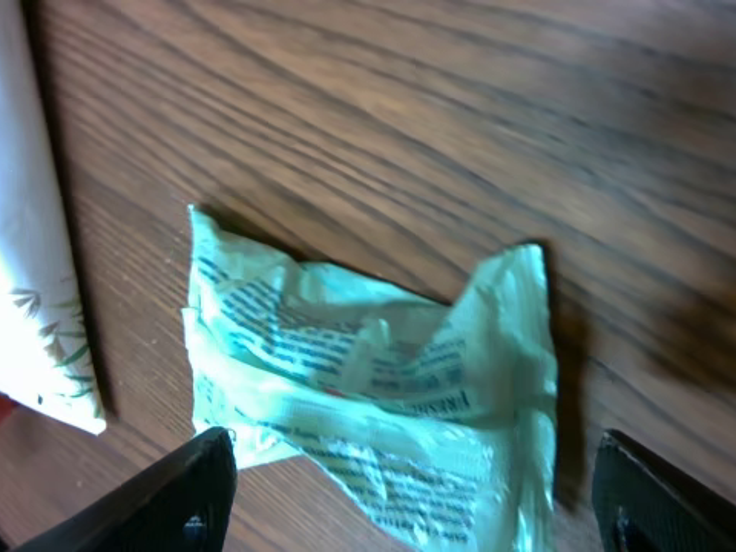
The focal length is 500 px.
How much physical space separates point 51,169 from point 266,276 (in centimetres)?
12.0

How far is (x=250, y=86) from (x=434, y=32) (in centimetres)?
5.8

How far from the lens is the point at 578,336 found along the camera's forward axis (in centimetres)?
11.2

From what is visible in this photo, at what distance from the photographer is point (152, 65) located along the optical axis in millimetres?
163

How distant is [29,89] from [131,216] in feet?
0.18

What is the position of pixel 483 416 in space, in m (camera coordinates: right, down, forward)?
(0.022, 0.027, 0.093)

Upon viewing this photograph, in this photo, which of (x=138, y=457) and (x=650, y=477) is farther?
(x=138, y=457)

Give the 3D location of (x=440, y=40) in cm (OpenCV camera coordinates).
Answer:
(1.7, -5.4, 11.2)

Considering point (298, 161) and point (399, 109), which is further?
point (298, 161)

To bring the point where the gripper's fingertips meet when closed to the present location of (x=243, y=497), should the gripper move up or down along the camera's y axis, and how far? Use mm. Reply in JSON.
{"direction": "down", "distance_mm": 52}

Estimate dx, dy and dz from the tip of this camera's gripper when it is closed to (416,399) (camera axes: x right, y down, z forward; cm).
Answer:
(0.1, -1.0, 0.3)

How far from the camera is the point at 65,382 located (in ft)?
0.70

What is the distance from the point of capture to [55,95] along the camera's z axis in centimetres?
19.4

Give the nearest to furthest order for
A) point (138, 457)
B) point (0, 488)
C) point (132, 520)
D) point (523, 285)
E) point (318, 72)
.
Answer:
point (132, 520), point (523, 285), point (318, 72), point (138, 457), point (0, 488)

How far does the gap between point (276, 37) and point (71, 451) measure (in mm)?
239

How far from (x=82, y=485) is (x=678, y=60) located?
314mm

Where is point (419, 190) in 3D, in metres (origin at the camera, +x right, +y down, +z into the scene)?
(0.013, -0.021, 0.124)

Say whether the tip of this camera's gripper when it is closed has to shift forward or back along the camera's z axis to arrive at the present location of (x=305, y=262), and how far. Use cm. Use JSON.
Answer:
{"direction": "forward", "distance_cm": 4.9}

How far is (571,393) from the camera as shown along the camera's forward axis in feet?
0.38

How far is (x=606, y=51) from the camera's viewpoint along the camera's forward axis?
94 millimetres

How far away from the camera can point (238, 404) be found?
119 millimetres

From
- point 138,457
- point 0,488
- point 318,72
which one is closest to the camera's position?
point 318,72

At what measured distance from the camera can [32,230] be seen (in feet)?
0.63

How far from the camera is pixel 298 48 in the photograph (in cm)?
13.2

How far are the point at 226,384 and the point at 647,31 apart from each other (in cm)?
11.8

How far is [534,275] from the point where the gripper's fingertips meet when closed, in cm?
4.6

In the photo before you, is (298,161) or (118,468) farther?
(118,468)
